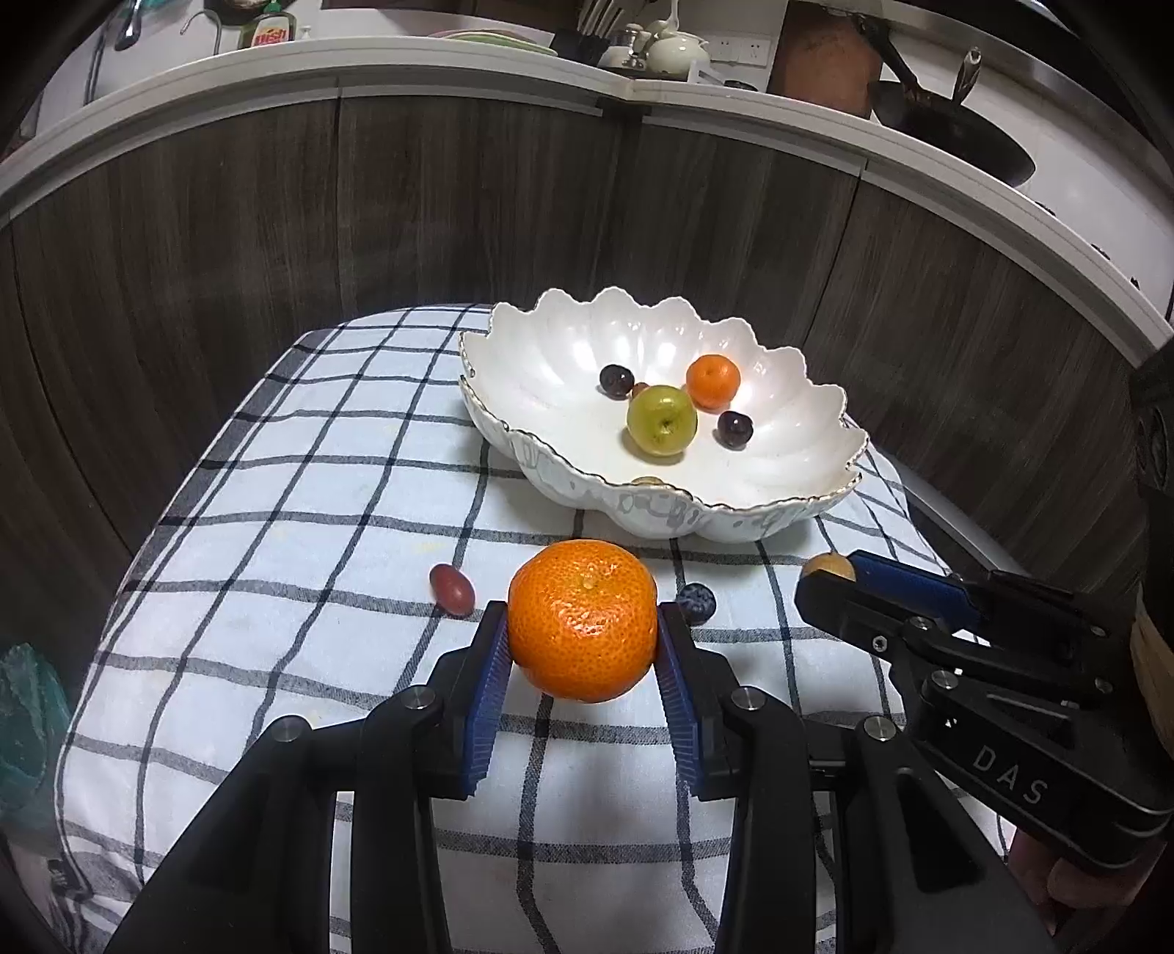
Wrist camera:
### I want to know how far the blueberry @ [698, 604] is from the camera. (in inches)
around 8.6 in

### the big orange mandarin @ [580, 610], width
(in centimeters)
around 3.7 cm

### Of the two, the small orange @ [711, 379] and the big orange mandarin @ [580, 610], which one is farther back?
the small orange

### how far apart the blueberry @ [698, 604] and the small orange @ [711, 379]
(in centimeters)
around 20.4 cm

